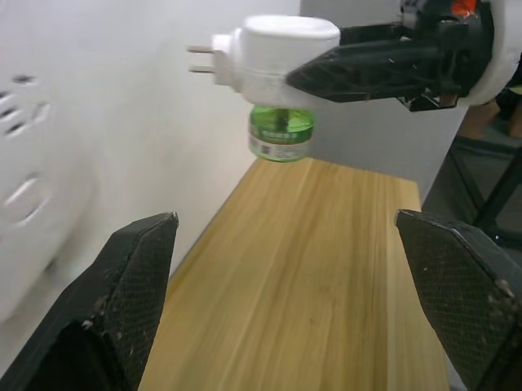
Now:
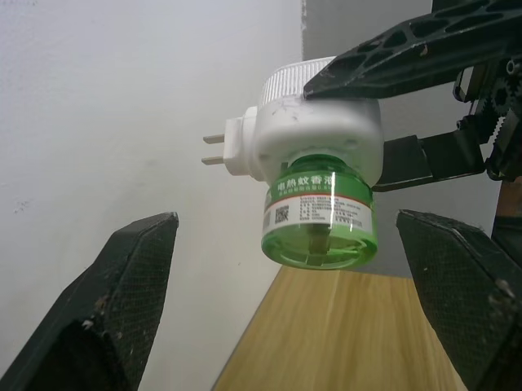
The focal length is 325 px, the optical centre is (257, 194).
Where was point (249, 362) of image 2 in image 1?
[231, 219]
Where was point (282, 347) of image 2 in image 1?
[259, 210]
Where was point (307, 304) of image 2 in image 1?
[281, 181]
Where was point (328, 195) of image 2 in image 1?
moved
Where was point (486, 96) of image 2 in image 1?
moved
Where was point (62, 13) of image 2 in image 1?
out of view
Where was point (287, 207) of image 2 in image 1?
moved
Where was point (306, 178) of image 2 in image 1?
moved
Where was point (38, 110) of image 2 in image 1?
out of view
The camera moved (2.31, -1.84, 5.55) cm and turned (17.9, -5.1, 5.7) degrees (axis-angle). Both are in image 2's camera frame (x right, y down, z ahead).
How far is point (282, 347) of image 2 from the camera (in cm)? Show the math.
Same point in image 1: (259, 210)
Lens distortion: small
With the camera's turn undone = (259, 210) rotated by (-17.9, 5.1, -5.7) degrees = (296, 315)
Shift in y = 315 - 347 = -32 px
Pixels from centre = 315 - 194 = 121 px
Depth = (focal length × move down - pixels from centre × move ahead) / shift = (325 × (-1.84) - 121 × 5.55) / (-32) = (-598 - 671.55) / (-32) = -1269.55 / (-32) = 39.7 cm
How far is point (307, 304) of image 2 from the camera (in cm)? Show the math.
Same point in image 1: (281, 181)
Lens distortion: small
With the camera's turn undone = (281, 181) rotated by (-17.9, 5.1, -5.7) degrees = (316, 281)
Shift in y = 281 - 304 = -23 px
Pixels from centre = 281 - 194 = 87 px
Depth = (focal length × move down - pixels from centre × move ahead) / shift = (325 × (-1.84) - 87 × 5.55) / (-23) = (-598 - 482.85) / (-23) = -1080.85 / (-23) = 47.0 cm
